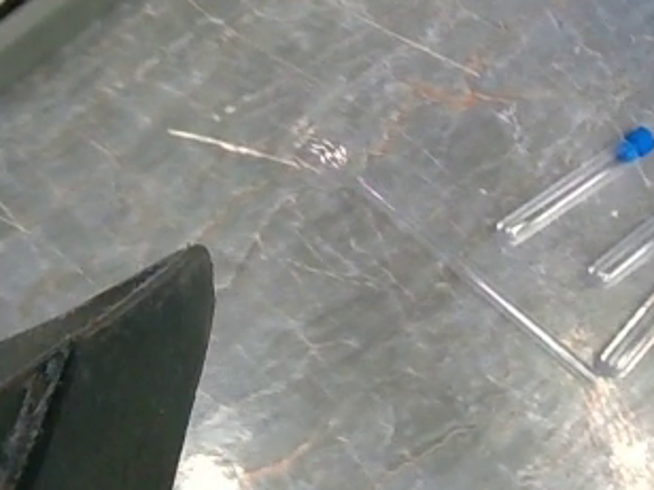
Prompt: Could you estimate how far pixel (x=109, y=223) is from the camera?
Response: 38.1 cm.

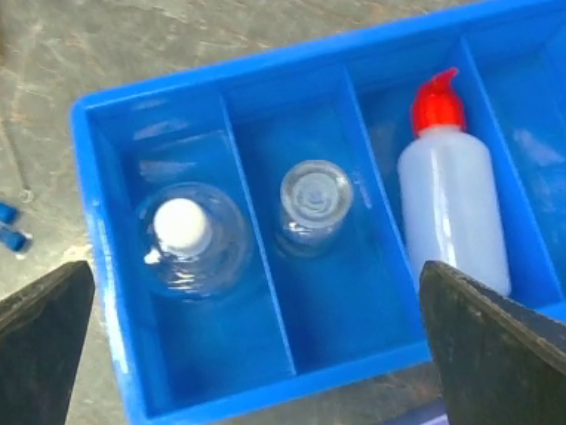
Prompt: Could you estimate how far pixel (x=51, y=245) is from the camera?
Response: 40.4 cm.

